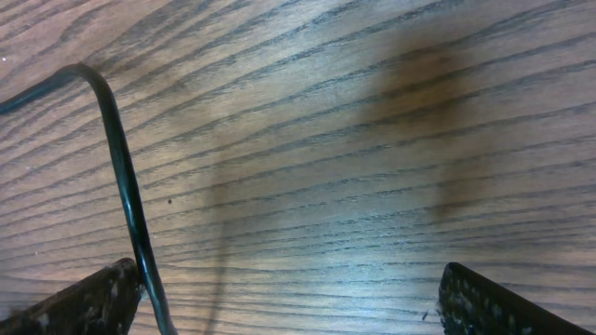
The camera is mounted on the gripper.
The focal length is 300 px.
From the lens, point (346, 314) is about 14.2 cm away.
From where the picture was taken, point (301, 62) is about 10.7 cm away.
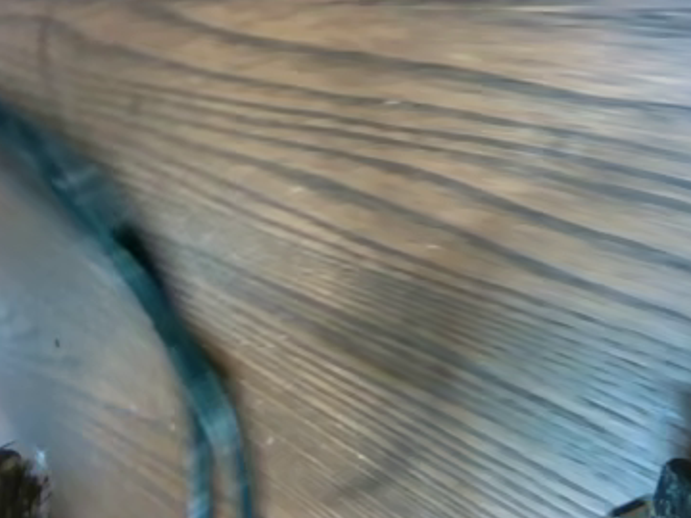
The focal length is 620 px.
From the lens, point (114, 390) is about 29.1 cm away.
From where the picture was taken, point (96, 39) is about 20.3 cm away.
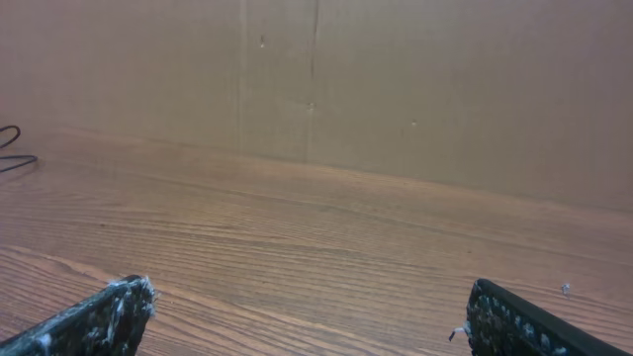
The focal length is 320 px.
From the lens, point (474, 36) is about 50.1 cm away.
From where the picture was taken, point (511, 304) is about 7.7 cm away.
